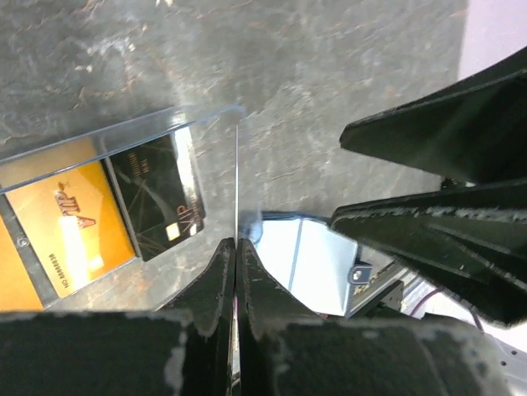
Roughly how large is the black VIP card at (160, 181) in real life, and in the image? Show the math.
True span ≈ 7.4 cm
Edge pixels: (148, 143), (179, 242)
Span in the image = √((179 − 148)² + (242 − 143)²) = 104 px
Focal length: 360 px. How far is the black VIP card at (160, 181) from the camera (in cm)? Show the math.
Distance = focal length × true span / span in the image = 360 × 7.4 / 104 = 25.6 cm
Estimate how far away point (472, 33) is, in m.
0.612
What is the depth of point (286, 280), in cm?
37.6
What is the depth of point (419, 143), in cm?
17.7
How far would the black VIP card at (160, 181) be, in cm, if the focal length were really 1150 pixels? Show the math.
Distance = focal length × true span / span in the image = 1150 × 7.4 / 104 = 81.8 cm
